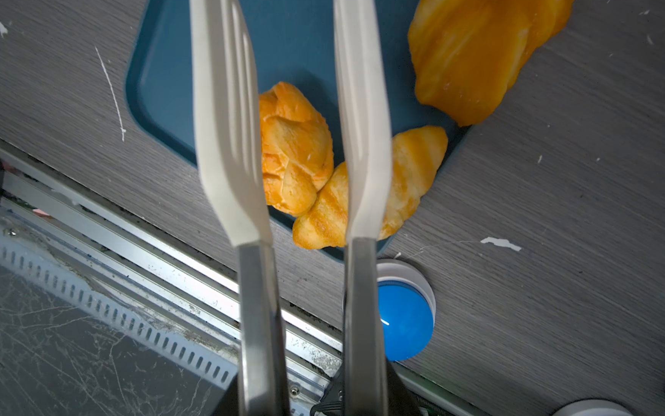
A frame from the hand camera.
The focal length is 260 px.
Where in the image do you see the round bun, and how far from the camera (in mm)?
column 295, row 150, 174 millimetres
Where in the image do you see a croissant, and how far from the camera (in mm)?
column 407, row 174, 187 millimetres
